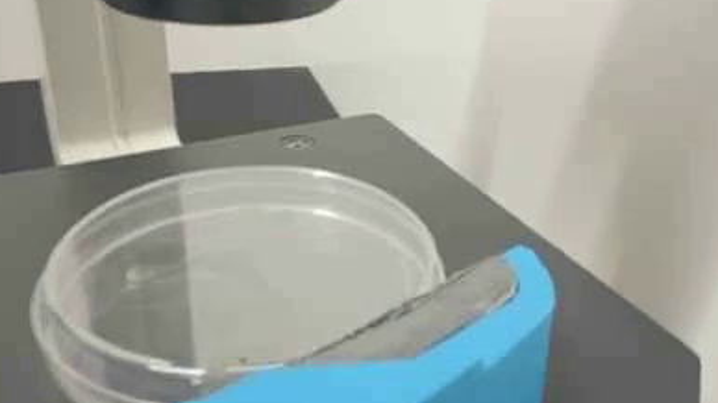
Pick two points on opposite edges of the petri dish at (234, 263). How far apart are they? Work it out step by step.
Physical size ≈ 8.4 cm
Edges: (46, 363), (379, 189)
Size in pixels = √((379 - 46)² + (363 - 189)²) = 376 px
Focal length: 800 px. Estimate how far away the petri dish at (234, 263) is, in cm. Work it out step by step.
Depth = focal length · physical size / size in pixels = 800 · 8.4 / 376 = 17.9 cm
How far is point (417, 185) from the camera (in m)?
0.24
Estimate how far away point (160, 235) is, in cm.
19.9
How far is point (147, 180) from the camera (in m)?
0.24
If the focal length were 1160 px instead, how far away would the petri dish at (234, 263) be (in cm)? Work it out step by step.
Depth = focal length · physical size / size in pixels = 1160 · 8.4 / 376 = 25.9 cm
